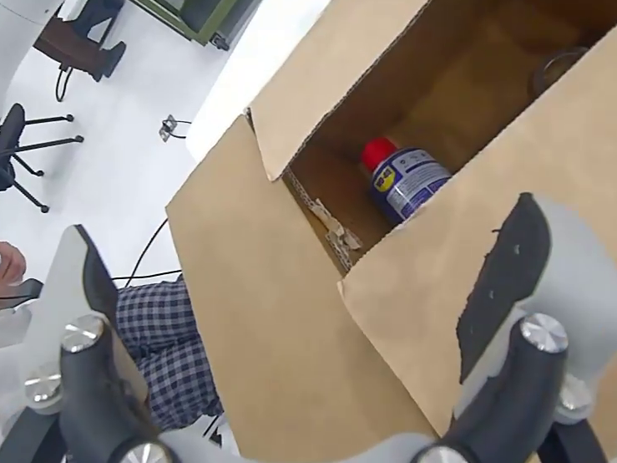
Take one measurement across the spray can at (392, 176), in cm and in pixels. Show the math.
True size ≈ 5.6 cm
Opposite edges: (372, 197), (420, 149)
Size in the image = √((420 - 372)² + (197 - 149)²) = 68 px
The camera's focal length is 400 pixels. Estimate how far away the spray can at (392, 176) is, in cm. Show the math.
Distance = focal length · true size / size in the image = 400 · 5.6 / 68 = 32.9 cm
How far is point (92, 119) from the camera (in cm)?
264.2
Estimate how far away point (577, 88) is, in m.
0.169
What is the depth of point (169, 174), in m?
1.938
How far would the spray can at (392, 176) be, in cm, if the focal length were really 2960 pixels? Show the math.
Distance = focal length · true size / size in the image = 2960 · 5.6 / 68 = 243.8 cm
